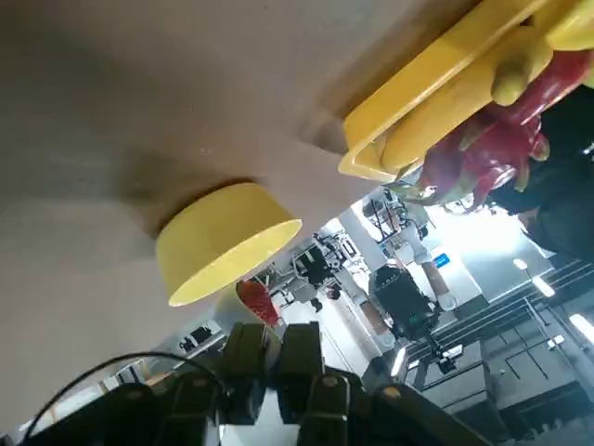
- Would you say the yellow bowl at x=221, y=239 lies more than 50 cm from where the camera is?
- No.
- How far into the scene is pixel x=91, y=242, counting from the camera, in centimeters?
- 22.0 cm.
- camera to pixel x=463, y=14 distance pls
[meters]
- 0.234 m.
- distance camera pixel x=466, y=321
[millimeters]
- 6313 mm.
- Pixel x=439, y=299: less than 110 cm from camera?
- No.
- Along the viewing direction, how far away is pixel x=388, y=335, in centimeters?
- 218.5 cm.
